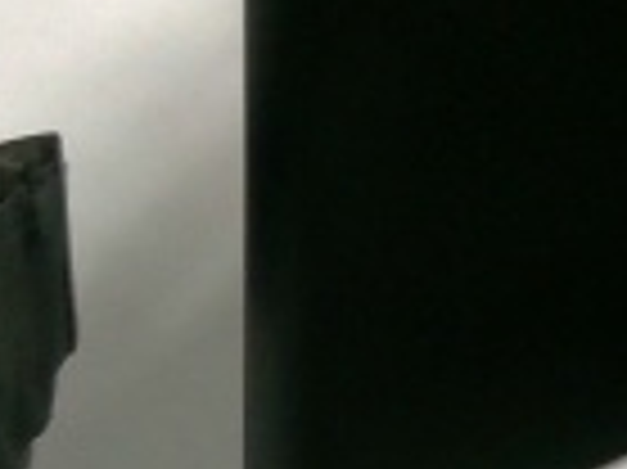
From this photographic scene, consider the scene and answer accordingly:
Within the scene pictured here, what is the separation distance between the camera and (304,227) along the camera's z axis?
0.09 metres

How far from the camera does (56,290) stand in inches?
3.93

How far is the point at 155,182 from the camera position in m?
0.25

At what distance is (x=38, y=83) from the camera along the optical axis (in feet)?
0.87

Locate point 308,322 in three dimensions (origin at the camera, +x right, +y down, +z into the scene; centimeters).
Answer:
(0.0, 0.8, 9.2)

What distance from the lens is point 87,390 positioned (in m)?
0.21

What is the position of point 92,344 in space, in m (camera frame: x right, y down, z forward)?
(-0.049, 0.024, 0.221)

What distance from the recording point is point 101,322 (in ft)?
0.74

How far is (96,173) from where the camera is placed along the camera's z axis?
250mm

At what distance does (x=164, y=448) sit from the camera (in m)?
0.21

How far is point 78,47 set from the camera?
0.903 ft

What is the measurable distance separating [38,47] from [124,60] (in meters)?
0.02

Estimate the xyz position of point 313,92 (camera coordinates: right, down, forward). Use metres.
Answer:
(0.000, -0.012, 0.079)
